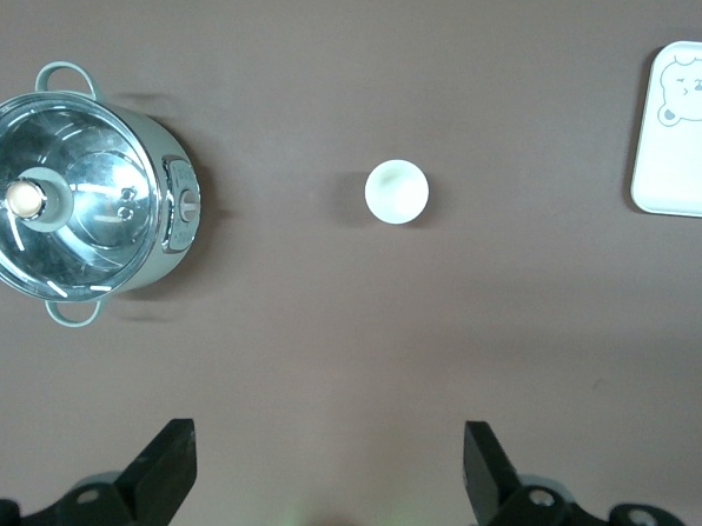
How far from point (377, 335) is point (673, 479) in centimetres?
49.9

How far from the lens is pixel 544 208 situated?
631 millimetres

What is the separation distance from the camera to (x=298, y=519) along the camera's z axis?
0.710 metres

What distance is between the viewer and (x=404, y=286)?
0.655 meters

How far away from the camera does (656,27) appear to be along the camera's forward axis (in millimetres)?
595

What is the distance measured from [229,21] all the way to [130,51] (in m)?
0.144

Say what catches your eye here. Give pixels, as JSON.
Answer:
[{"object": "glass lid", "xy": [78, 192]}]

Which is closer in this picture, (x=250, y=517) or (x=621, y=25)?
(x=621, y=25)

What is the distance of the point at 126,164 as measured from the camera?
59.6 centimetres

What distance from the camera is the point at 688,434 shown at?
659 millimetres

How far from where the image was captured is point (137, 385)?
697mm

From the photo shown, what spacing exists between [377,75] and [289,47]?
126 millimetres

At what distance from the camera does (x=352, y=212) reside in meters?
0.647

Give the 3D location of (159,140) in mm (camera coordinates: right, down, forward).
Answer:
(-236, -151, 567)

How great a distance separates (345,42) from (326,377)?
47.2cm

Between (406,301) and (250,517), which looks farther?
(250,517)

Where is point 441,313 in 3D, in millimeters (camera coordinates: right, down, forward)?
(130, 73, 657)
